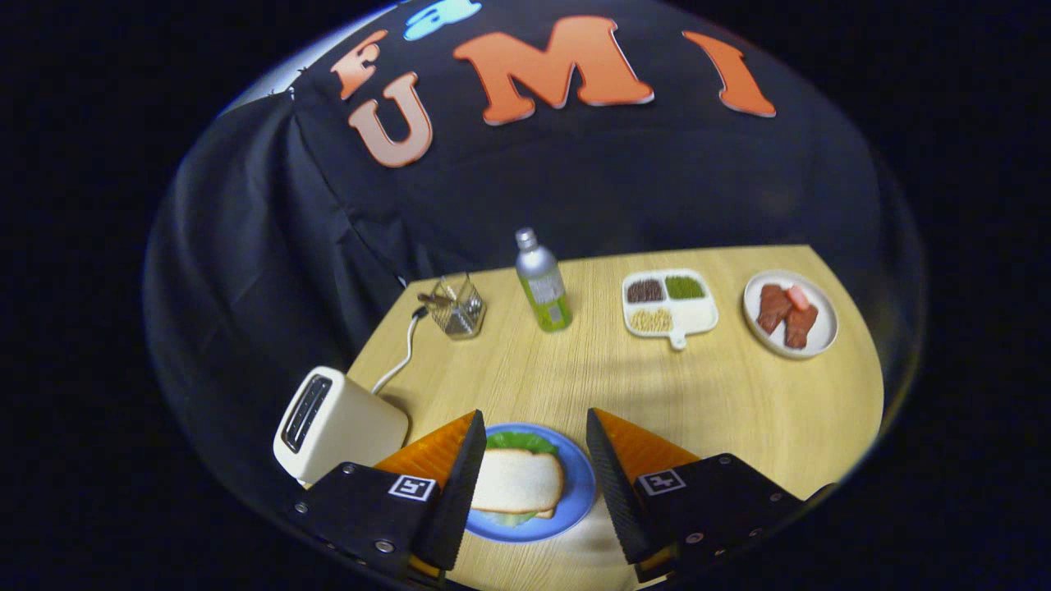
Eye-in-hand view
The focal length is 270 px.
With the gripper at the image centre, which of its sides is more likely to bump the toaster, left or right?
Left.
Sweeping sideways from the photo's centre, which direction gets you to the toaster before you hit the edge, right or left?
Left.
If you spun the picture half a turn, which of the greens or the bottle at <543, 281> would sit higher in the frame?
The greens.
